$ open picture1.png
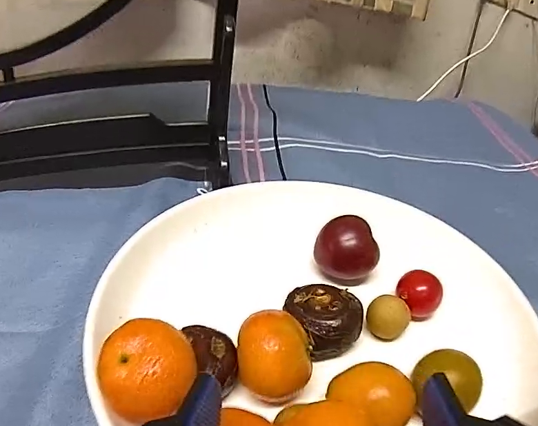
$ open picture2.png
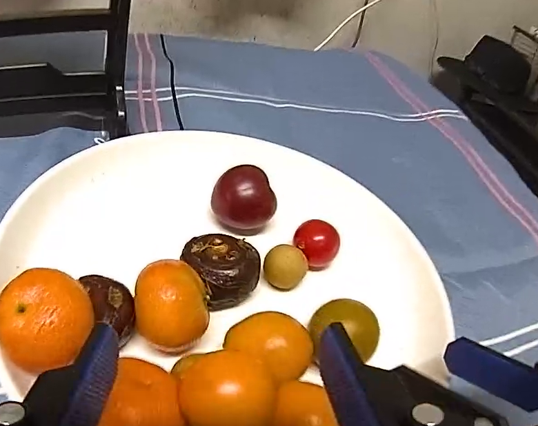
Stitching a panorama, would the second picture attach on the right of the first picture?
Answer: Yes
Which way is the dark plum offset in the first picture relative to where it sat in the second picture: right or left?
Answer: Right
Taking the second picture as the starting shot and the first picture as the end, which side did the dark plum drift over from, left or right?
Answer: Left
